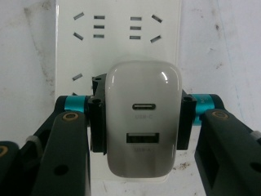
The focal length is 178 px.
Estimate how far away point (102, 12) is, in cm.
12.1
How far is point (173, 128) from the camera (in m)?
0.08
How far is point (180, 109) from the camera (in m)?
0.08
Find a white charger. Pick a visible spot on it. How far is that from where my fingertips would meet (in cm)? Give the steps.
Where the fingertips would meet: pixel (134, 108), depth ≈ 11.2 cm
White charger: pixel (143, 118), depth ≈ 7.9 cm
Ahead = object depth - fingertip depth = 7.9 - 11.2 = -3.3 cm
Right of the fingertips ≈ 0.1 cm
Down from the fingertips ≈ 0.3 cm
Distance = sqrt(ahead^2 + right^2 + down^2) = sqrt((-3.3)^2 + 0.1^2 + 0.3^2) = 3.3 cm
